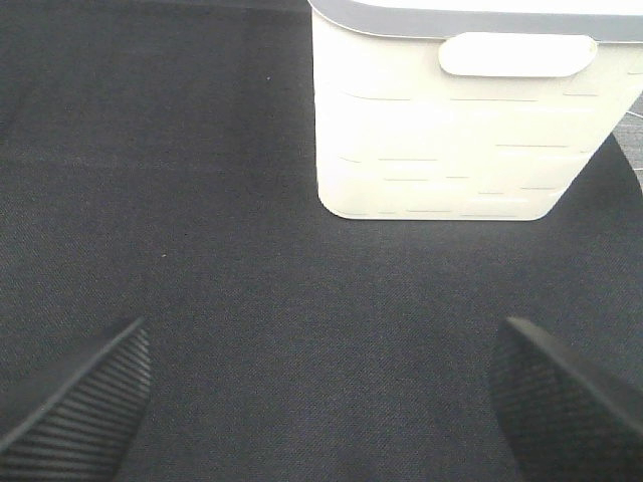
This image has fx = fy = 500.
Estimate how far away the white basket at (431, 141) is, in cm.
33.1
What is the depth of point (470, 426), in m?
0.342
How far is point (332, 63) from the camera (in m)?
0.309
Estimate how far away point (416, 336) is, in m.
0.382
